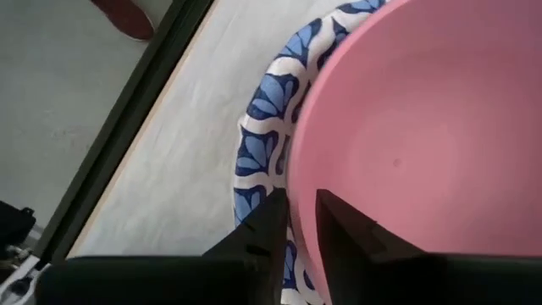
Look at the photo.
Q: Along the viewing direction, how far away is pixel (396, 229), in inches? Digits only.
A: 5.3
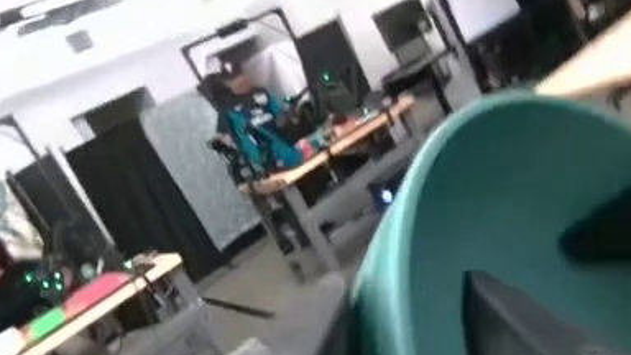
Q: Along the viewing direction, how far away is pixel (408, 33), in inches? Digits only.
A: 153.2
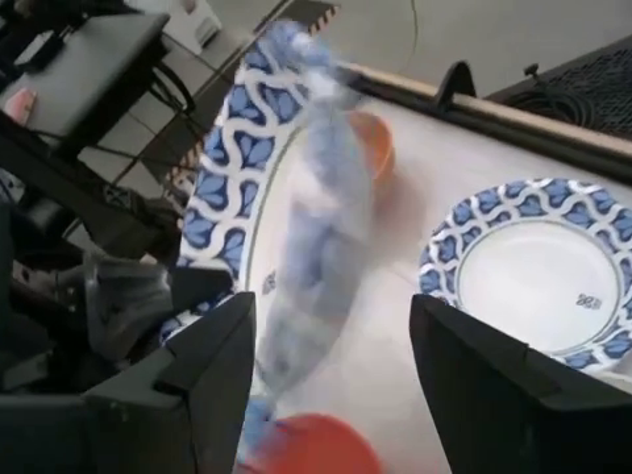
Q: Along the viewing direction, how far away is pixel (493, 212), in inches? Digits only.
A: 17.0
